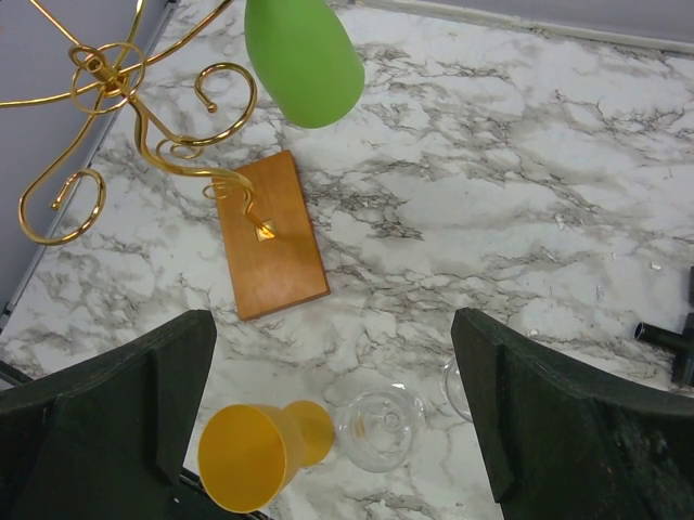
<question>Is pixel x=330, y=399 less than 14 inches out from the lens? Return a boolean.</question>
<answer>false</answer>
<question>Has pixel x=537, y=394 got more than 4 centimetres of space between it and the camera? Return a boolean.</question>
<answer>true</answer>
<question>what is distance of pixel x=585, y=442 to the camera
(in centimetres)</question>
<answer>Pixel x=585, y=442 sits about 6.7 centimetres away.</answer>
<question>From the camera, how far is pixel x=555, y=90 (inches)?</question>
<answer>Roughly 21.8 inches.</answer>
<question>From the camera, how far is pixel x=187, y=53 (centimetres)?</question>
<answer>Roughly 70.7 centimetres.</answer>
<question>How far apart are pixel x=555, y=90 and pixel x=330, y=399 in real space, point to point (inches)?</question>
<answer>Around 19.3 inches, point to point.</answer>
